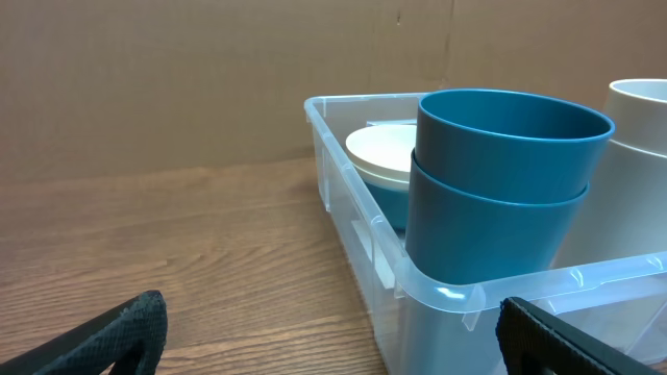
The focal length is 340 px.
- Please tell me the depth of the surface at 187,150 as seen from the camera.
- 57.4 cm
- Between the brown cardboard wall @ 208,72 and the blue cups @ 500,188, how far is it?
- 49.8 cm
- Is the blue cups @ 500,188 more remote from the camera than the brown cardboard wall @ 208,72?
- no
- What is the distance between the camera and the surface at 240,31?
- 50.9 cm
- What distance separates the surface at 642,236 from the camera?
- 22.2 cm
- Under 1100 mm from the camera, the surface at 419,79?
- yes
